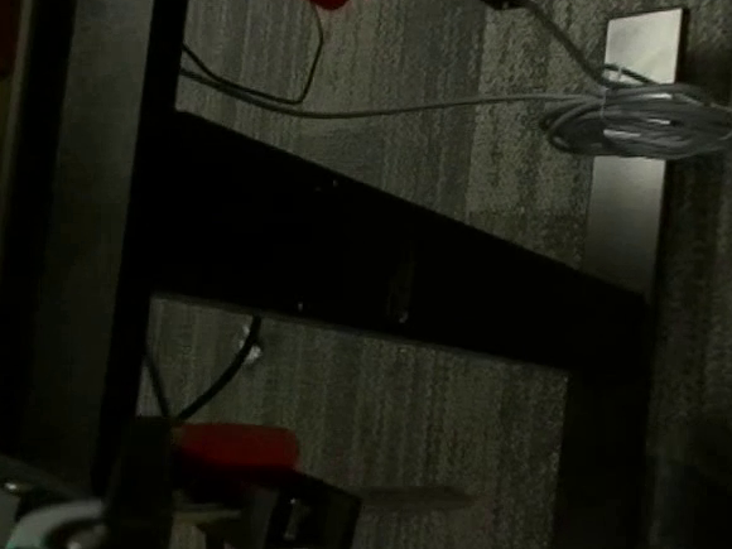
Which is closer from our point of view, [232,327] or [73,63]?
[73,63]

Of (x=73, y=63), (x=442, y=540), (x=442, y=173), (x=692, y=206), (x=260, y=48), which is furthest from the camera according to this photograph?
(x=260, y=48)

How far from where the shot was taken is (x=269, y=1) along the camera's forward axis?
129.6cm

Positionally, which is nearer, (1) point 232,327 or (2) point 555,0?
(2) point 555,0

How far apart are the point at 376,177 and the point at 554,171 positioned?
0.226 m

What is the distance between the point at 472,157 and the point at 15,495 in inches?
35.12

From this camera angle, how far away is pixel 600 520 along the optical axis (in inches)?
34.25

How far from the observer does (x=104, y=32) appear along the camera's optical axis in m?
0.297

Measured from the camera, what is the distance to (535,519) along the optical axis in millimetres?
955

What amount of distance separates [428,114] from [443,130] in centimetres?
3.0

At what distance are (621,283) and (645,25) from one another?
0.252 meters

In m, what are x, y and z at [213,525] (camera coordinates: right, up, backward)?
(-0.050, -0.083, -0.299)

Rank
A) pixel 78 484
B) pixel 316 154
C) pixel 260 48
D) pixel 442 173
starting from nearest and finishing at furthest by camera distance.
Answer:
pixel 78 484 < pixel 442 173 < pixel 316 154 < pixel 260 48

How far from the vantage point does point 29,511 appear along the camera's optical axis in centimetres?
22.1

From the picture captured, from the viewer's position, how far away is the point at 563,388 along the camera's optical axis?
961mm

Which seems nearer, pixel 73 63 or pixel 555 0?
pixel 73 63

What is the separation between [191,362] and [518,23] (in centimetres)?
62.2

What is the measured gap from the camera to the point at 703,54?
0.943 meters

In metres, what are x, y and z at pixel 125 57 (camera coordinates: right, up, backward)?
(-0.076, 0.069, -0.290)

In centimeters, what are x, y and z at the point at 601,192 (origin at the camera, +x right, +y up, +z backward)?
(21.7, 7.6, -90.9)

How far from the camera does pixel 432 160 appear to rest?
1.102 m

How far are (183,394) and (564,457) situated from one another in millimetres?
602

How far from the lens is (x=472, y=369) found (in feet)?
3.358
